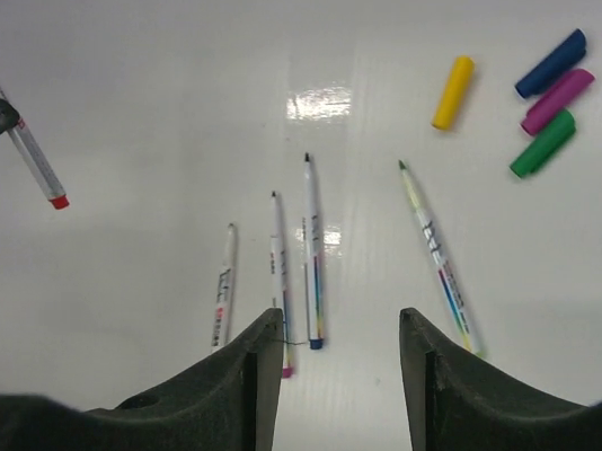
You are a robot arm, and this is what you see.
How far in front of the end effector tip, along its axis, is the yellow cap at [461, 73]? ~17.2 centimeters.
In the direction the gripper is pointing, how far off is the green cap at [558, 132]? ~13.1 centimeters.
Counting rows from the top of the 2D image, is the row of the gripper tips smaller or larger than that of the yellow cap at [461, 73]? Larger.
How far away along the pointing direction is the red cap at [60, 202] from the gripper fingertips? ~12.4 centimeters.
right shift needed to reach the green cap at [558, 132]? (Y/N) Y.
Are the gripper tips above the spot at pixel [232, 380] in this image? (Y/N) Y.
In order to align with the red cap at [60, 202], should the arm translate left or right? Left.
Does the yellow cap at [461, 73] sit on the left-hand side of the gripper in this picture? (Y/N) N.
